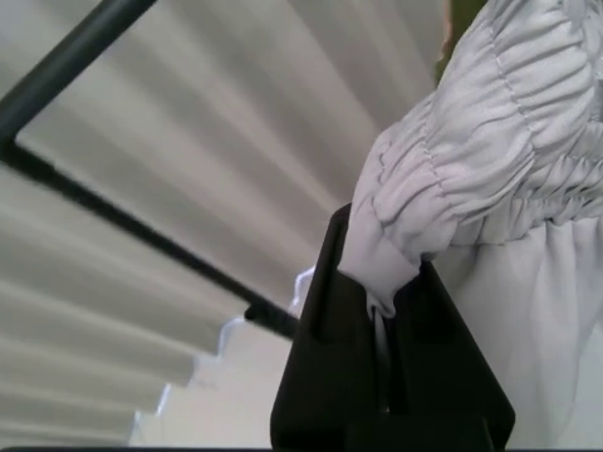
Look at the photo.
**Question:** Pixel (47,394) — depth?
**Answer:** 142.6 cm

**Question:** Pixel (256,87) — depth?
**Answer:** 104.0 cm

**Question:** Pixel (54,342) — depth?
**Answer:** 130.7 cm

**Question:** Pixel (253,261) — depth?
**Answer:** 141.6 cm

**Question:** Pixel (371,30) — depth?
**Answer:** 104.0 cm

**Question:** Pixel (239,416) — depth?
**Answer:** 144.2 cm

